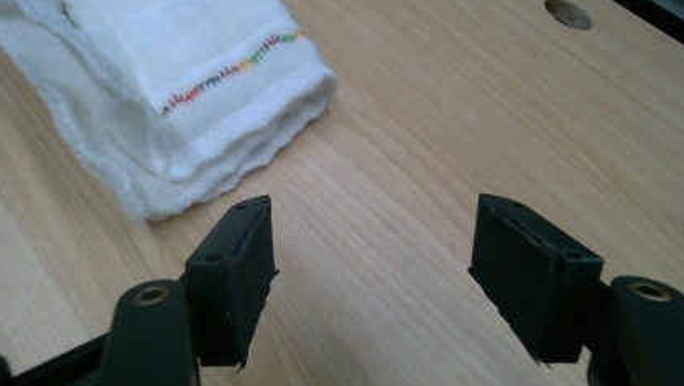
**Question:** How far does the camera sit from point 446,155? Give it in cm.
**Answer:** 20.8 centimetres

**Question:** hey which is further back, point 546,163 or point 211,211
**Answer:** point 546,163

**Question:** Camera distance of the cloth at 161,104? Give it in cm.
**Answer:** 16.0 centimetres

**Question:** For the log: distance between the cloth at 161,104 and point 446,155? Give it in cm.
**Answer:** 15.0 centimetres

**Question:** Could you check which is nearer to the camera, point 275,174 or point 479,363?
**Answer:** point 479,363

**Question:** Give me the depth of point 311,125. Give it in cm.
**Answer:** 19.7 centimetres

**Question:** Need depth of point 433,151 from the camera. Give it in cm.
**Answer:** 20.7 centimetres

